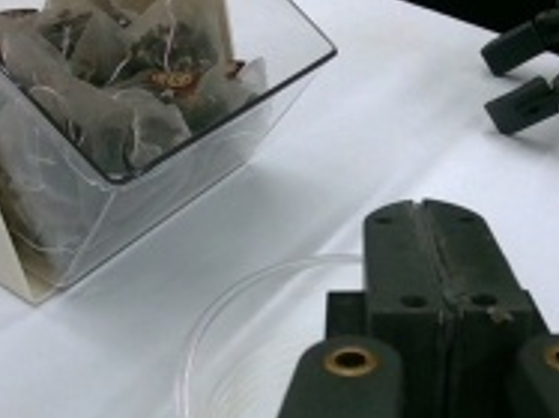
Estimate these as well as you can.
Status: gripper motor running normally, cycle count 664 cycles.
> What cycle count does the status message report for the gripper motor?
The status message reports 664 cycles.
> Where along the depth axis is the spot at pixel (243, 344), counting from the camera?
The depth is 9.9 in.
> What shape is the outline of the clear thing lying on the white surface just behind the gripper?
Its visible edge is curved, like part of a circle.
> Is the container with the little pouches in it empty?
No, it is filled with mesh pouches.
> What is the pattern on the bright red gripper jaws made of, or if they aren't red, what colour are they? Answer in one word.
Black.
